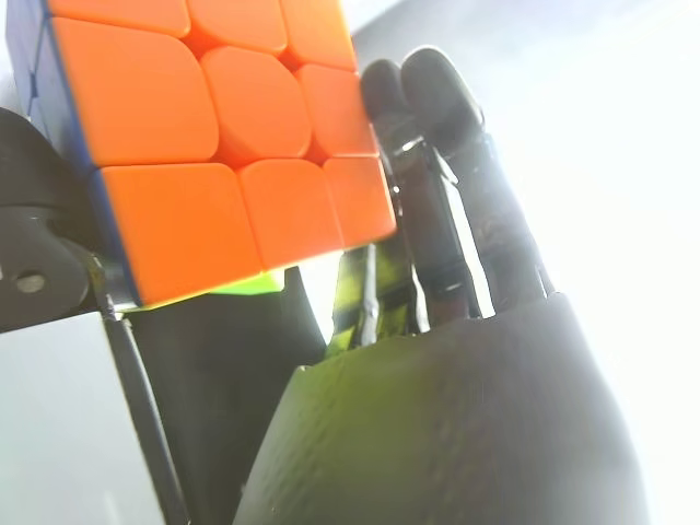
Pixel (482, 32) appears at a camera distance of 0.342 m.
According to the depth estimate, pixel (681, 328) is 0.297 m from the camera.
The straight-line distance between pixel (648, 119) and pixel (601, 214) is 0.084 m.
